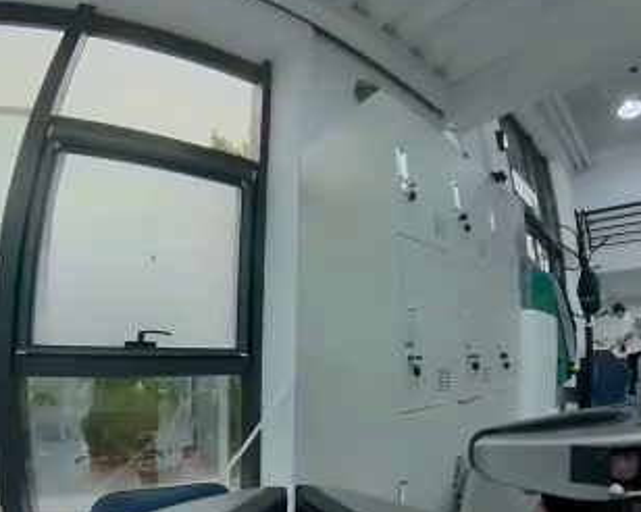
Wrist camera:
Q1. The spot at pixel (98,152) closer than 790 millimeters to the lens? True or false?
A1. false

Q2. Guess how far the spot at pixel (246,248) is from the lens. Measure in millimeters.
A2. 1421 millimeters

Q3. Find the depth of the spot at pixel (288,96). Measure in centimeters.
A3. 153.6 centimeters

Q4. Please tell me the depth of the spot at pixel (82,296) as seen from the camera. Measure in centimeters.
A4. 98.3 centimeters

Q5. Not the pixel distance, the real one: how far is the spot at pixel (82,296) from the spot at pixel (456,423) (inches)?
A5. 55.5 inches

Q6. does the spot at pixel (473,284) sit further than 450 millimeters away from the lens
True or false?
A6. true

